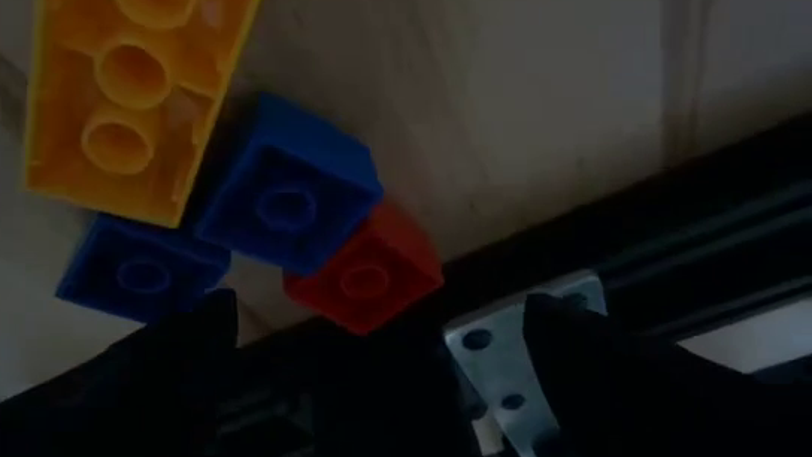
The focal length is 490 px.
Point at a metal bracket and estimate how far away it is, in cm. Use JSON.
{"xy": [482, 335], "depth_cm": 15.9}
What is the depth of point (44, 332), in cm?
16.1
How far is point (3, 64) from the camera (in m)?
0.101
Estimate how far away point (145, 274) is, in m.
0.119
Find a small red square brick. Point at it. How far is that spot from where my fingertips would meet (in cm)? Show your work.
Where the fingertips would meet: at (387, 307), depth: about 10.9 cm
Small red square brick: at (381, 274), depth: about 13.1 cm
Ahead = object depth - fingertip depth = 13.1 - 10.9 = 2.2 cm
Right of the fingertips: about 0.1 cm
Down from the fingertips: about -0.5 cm
Distance = sqrt(ahead^2 + right^2 + down^2) = sqrt(2.2^2 + 0.1^2 + (-0.5)^2) = 2.3 cm
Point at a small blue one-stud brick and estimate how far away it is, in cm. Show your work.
Location: (297, 191)
Edge pixels: (262, 258), (328, 125)
Size in pixels = sqrt((328 - 262)^2 + (258 - 125)^2) = 148 px
True size: about 3.5 cm
Distance = focal length * true size / size in pixels = 490 * 3.5 / 148 = 11.6 cm
